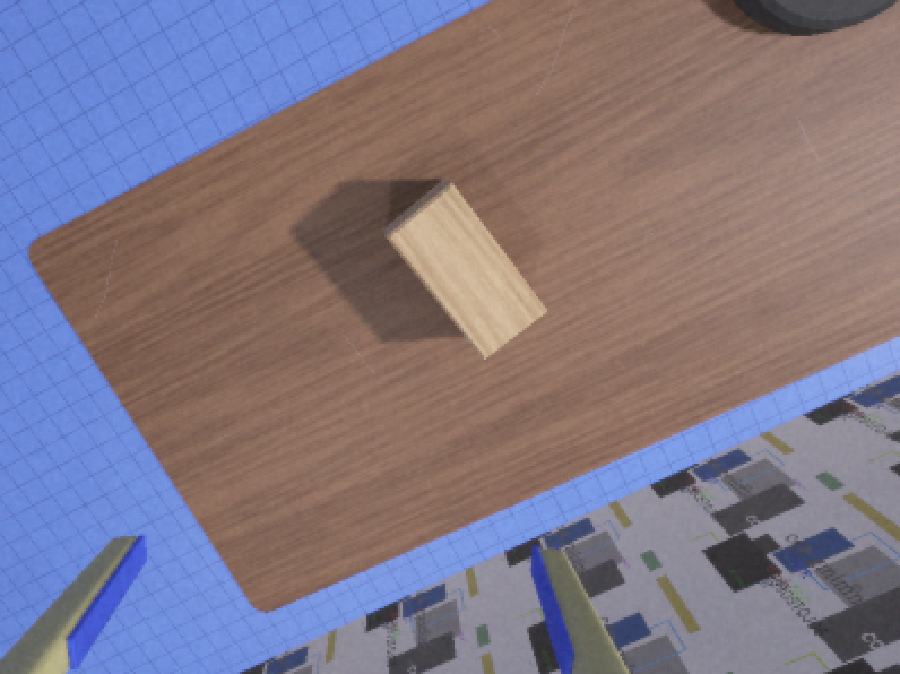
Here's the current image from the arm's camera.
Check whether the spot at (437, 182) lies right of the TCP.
Yes
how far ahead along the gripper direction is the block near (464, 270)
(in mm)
179 millimeters more.
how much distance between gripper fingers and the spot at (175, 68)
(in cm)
It measures 26.3 centimeters.
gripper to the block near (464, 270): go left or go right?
Right, that's it.
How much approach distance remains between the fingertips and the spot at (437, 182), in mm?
Still 225 millimeters.
